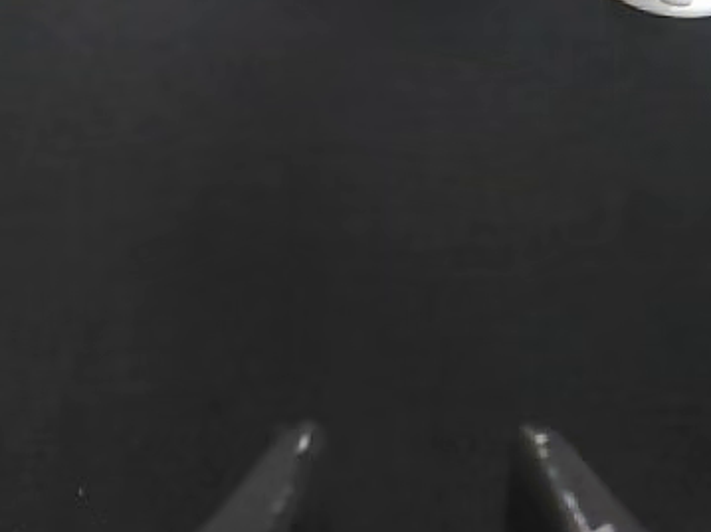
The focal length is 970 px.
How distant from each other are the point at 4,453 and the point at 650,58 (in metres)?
0.315

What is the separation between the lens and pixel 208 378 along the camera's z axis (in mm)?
334

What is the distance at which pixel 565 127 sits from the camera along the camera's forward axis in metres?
0.411

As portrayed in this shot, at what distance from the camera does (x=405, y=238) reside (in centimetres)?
37.3

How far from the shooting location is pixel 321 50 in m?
0.452

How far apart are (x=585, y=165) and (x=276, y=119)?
0.133m

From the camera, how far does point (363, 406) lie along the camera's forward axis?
1.063ft

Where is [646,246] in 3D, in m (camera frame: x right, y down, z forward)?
(0.110, -0.008, 0.365)

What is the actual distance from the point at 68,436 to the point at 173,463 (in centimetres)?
3.7

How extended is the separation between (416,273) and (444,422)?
0.064m

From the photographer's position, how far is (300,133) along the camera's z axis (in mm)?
414

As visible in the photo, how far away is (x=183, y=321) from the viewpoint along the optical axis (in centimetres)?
35.0

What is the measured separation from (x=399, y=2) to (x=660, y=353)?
0.229 m

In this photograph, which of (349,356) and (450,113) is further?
(450,113)

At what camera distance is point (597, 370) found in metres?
0.329

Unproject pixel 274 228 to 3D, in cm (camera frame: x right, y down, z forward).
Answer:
(-3.1, -1.5, 37.8)

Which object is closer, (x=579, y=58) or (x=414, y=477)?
(x=414, y=477)

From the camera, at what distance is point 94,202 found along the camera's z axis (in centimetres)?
39.0

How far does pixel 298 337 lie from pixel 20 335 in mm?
97

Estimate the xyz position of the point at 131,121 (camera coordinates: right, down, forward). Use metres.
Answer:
(-0.096, -0.062, 0.422)

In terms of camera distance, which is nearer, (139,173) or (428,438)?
(428,438)
